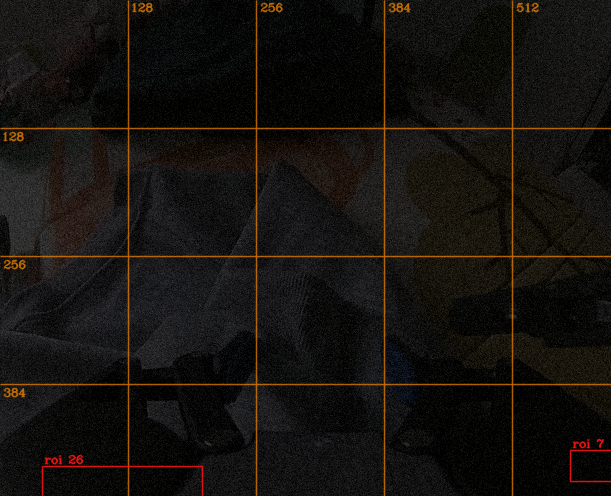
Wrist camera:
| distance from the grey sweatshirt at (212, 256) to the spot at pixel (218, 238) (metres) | 0.015 |
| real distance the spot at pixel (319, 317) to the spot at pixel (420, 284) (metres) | 0.123 |
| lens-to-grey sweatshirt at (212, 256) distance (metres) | 0.249 |
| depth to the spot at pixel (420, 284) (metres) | 0.255 |
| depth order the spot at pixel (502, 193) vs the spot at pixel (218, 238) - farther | spot at pixel (502, 193) |
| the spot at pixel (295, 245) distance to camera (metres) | 0.215 |
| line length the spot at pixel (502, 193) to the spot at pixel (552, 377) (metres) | 0.210 |
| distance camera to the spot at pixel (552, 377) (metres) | 0.203 |
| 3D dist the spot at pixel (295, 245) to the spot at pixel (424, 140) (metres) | 0.253 |
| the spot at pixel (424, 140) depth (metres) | 0.373 |
